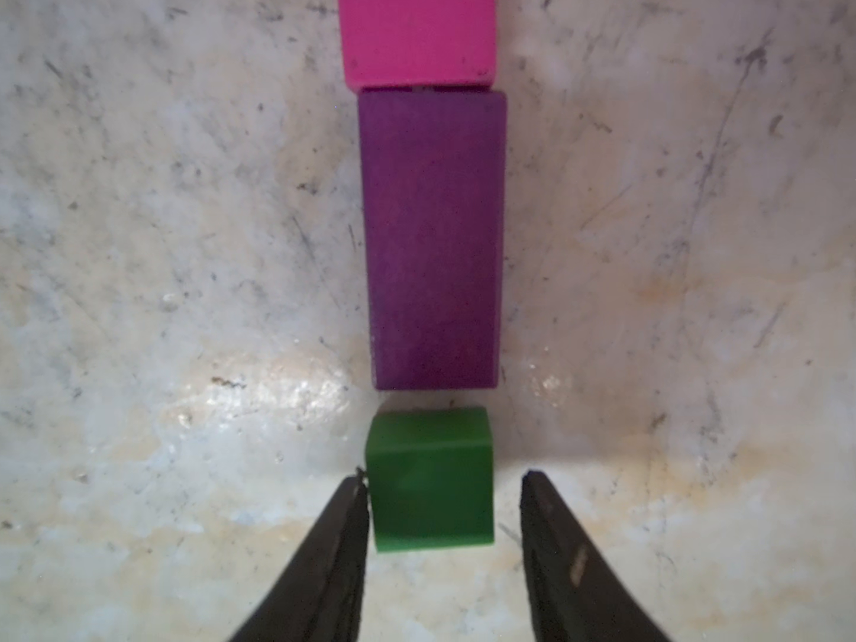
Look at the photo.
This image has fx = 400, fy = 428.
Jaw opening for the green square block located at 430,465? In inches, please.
around 1 inch
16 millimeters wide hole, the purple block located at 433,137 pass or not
no
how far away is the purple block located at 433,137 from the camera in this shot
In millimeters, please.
around 79 millimeters
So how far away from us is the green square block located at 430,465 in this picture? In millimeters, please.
around 93 millimeters
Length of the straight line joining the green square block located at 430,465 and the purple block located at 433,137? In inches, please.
around 3 inches
